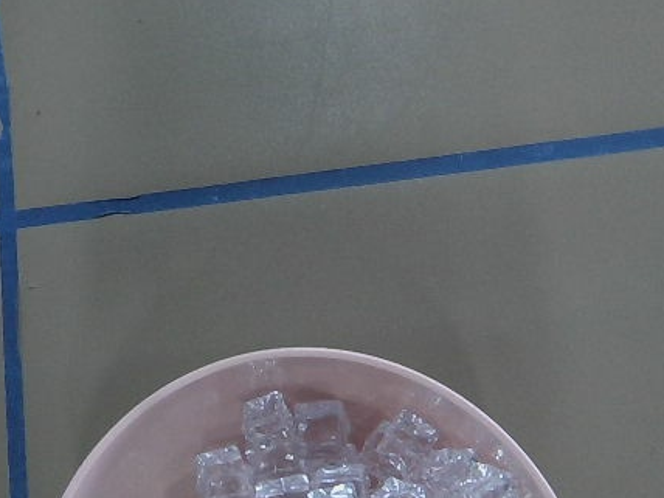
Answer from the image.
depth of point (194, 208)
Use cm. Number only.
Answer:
37.6
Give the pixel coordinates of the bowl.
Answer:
(109, 487)
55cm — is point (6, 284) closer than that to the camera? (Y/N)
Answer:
Y
